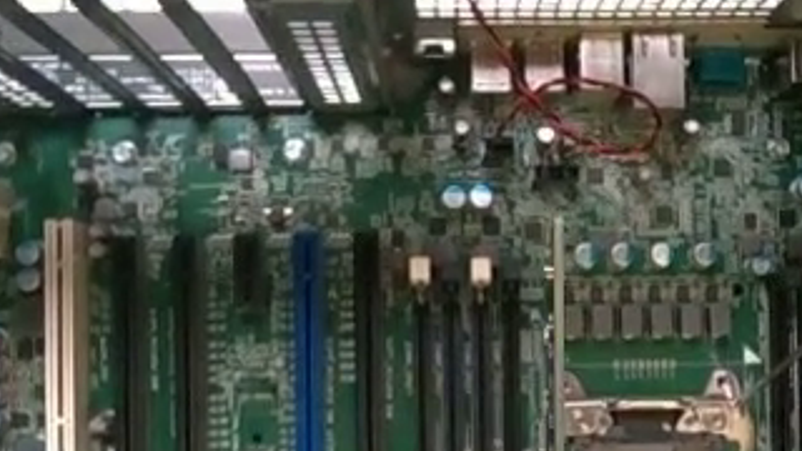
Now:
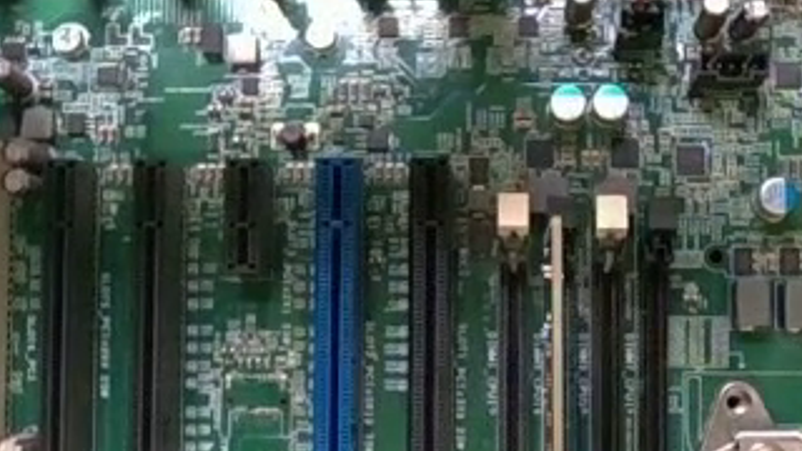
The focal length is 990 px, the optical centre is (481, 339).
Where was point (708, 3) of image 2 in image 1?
[540, 134]
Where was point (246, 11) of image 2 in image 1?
[242, 133]
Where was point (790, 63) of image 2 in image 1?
[596, 168]
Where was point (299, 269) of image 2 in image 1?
[282, 304]
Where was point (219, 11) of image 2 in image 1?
[223, 133]
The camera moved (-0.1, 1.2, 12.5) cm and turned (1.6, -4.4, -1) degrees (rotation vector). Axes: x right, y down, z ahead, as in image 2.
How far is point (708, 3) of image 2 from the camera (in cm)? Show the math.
Match in image 1: (540, 134)
Lens distortion: small
Without the rotation = (540, 134) rotated by (-1.6, 4.4, 1) degrees = (620, 163)
Parallax in y = 163 - 3 = 160 px
Pixels from centre = 163 - 339 = -176 px
Depth = (focal length * move down - pixels from centre * move ahead) / parallax = (990 * 1.2 - (-176) * 12.5) / 160 = (1188 - (-2200)) / 160 = 3388 / 160 = 21.2 cm
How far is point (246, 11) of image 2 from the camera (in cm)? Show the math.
Match in image 1: (242, 133)
Lens distortion: small
Without the rotation = (242, 133) rotated by (-1.6, 4.4, 1) degrees = (326, 161)
Parallax in y = 161 - 11 = 150 px
Pixels from centre = 161 - 339 = -178 px
Depth = (focal length * move down - pixels from centre * move ahead) / parallax = (990 * 1.2 - (-178) * 12.5) / 150 = (1188 - (-2225)) / 150 = 3413 / 150 = 22.8 cm
